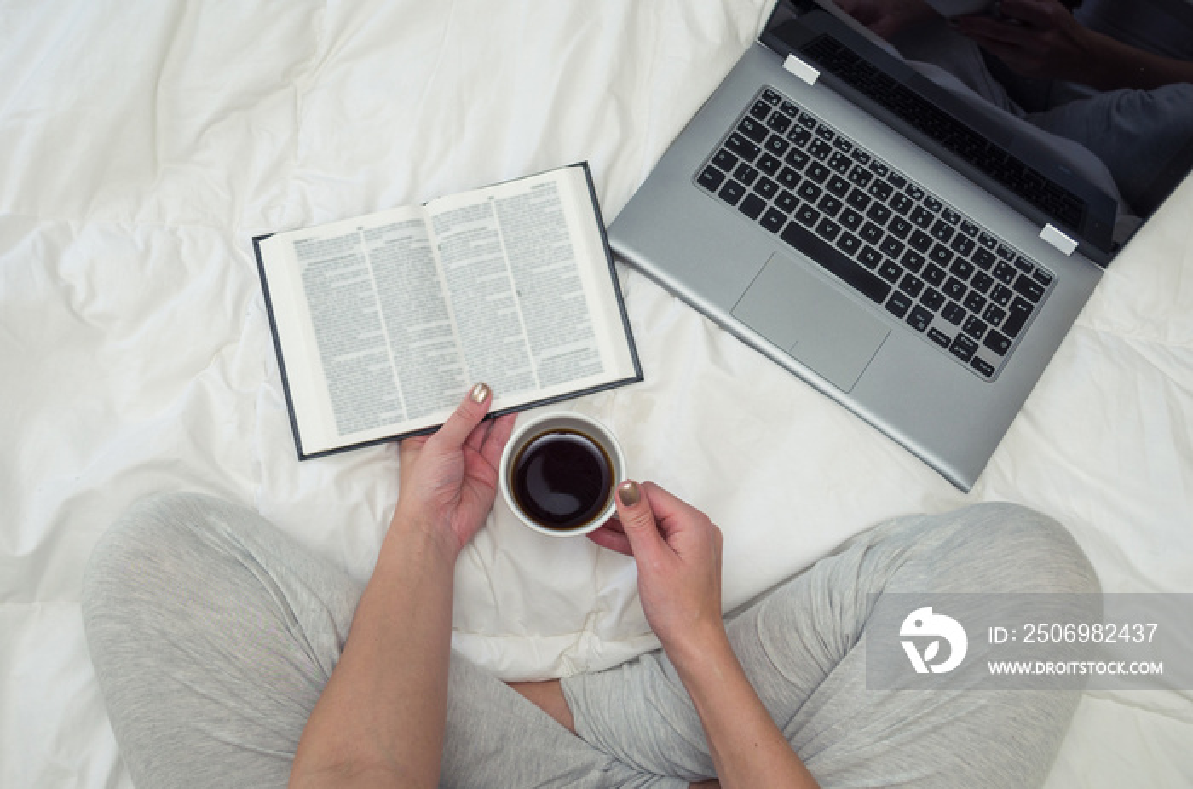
A grasp on the white coffee cup requires a jaw opening of about 8.8 cm.
Measured end to end, the laptop keyboard at (876, 230) is approximately 27.4 cm.
Based on the photo, the length of the open book is estimated at 26.3 cm.
The open book at (445, 310) and the laptop keyboard at (876, 230) are 33.9 cm apart.
The laptop keyboard at (876, 230) appears at a camera distance of 80.8 cm.
The white coffee cup lies at roughly 73.6 cm from the camera.
